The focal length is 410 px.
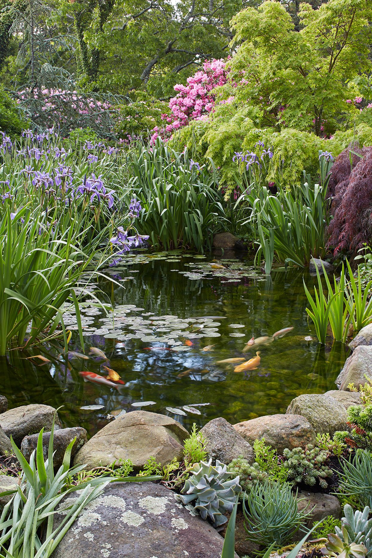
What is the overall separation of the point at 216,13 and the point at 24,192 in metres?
17.7

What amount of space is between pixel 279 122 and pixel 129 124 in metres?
6.49

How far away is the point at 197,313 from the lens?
363 cm

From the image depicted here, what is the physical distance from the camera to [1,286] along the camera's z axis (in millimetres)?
2412

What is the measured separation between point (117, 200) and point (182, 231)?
1.32 m

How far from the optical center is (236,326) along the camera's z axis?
334 cm

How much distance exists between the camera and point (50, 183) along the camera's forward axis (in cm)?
325

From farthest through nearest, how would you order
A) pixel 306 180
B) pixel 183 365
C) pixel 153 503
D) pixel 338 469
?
1. pixel 306 180
2. pixel 183 365
3. pixel 338 469
4. pixel 153 503

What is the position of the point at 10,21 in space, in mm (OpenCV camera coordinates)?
(-5448, -8016, 12742)

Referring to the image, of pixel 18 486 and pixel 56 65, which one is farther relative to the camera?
pixel 56 65

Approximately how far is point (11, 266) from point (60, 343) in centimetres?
75

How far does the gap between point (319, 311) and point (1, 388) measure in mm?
2127

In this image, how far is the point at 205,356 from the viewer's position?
277cm

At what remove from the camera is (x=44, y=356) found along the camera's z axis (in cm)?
276

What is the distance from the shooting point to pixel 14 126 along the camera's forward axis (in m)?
8.67

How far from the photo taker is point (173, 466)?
4.77 ft

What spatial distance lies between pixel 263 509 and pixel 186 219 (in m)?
5.06

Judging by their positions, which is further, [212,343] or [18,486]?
[212,343]

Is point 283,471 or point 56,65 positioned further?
point 56,65

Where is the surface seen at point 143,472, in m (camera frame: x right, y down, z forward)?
(-0.15, 0.67, 1.42)

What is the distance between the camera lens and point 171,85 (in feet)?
53.7

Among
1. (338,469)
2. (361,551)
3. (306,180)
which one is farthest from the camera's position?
(306,180)

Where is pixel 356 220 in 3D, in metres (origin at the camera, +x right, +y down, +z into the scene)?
(1.70, -0.58, 4.09)
